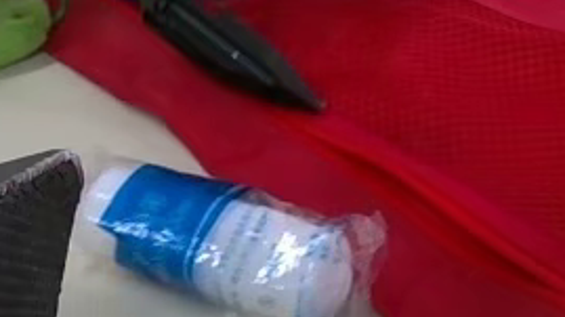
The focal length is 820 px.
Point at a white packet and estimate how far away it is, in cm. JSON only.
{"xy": [274, 263], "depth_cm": 23.0}
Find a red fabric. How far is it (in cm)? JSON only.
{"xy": [492, 101], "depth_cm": 29.6}
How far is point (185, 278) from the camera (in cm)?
23.8
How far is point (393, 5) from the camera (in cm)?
34.0
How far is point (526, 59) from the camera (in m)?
0.309
